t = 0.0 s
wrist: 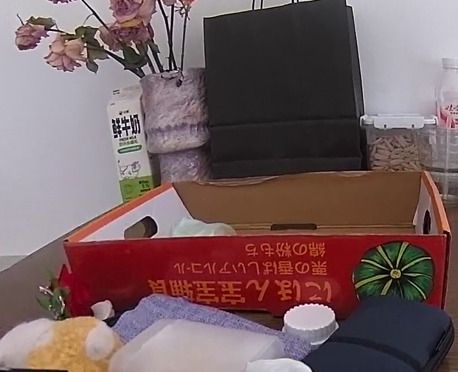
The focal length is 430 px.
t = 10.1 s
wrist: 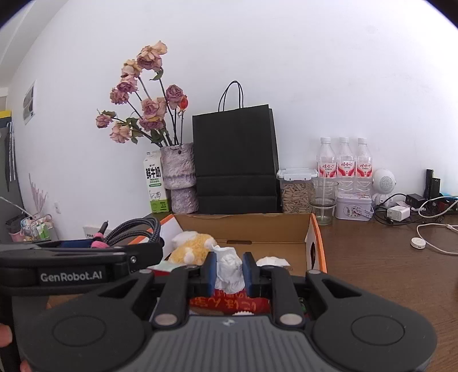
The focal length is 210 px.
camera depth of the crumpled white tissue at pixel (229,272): 0.13 metres
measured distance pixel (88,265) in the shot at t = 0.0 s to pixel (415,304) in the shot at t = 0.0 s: 0.28 metres
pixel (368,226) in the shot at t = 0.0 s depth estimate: 0.51 metres
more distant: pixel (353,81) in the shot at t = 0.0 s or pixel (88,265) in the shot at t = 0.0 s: Pixel (353,81) in the shot at t = 0.0 s
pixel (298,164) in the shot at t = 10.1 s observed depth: 0.67 metres
